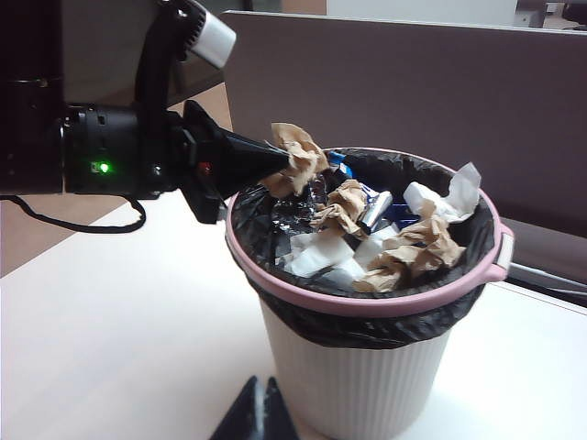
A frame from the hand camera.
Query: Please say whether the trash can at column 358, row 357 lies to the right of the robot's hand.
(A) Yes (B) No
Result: A
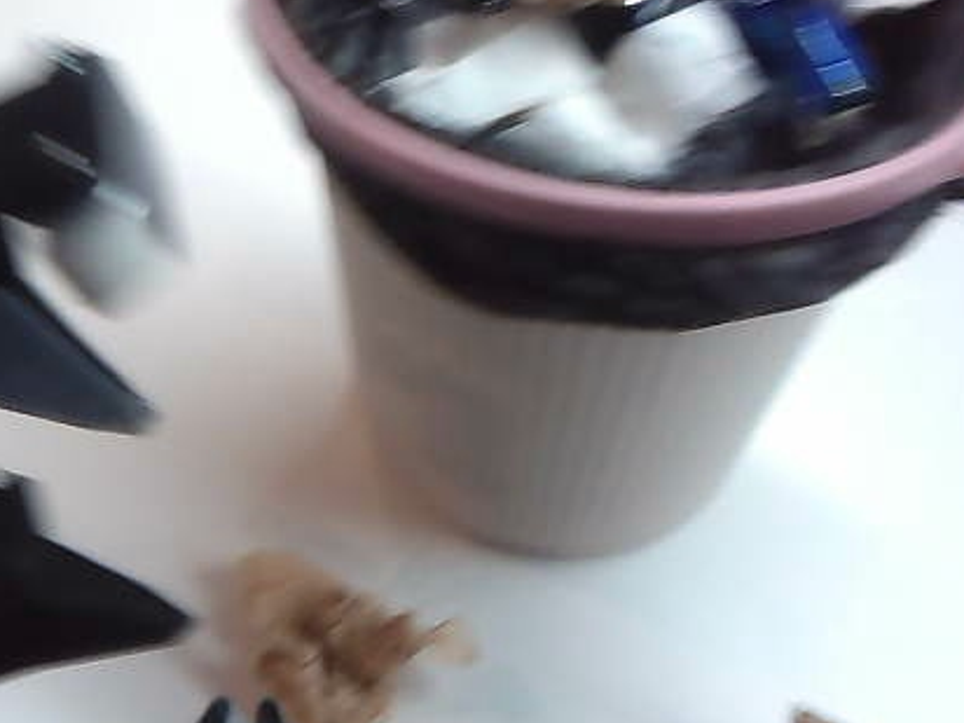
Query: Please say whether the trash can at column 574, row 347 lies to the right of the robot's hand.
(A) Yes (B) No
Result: A
